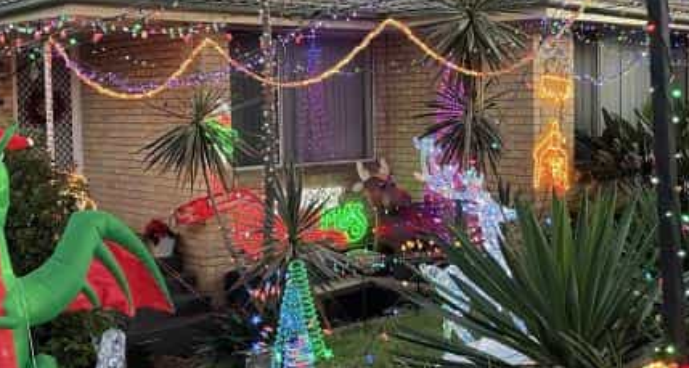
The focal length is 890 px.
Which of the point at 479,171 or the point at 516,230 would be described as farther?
the point at 479,171

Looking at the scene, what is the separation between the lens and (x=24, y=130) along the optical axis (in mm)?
7429

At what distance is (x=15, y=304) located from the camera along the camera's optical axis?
5.35m

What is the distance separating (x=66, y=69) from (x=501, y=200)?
21.1 feet

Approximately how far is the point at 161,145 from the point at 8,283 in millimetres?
2342

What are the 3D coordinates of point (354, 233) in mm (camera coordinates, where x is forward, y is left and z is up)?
(10010, -110, -556)

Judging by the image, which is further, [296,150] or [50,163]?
[296,150]

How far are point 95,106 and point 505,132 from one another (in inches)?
190

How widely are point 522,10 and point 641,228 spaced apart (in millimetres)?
5543

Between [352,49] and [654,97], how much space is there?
751 cm

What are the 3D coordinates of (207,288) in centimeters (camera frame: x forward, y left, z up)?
(920, 139, -107)

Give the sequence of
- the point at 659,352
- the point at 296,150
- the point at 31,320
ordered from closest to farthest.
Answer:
the point at 659,352
the point at 31,320
the point at 296,150

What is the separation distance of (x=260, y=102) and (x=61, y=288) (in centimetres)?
456

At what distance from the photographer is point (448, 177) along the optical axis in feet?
25.0

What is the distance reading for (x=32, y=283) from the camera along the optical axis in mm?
5592

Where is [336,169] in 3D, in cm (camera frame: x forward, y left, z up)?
(1089, 10, 18)

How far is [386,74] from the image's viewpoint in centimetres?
1138

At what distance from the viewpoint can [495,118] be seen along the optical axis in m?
10.3

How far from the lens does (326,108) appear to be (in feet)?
35.6

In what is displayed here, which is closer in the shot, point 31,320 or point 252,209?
point 31,320

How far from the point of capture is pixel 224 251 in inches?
363

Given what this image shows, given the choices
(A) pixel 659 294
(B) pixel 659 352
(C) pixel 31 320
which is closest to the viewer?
(B) pixel 659 352

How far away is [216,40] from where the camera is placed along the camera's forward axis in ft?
30.4
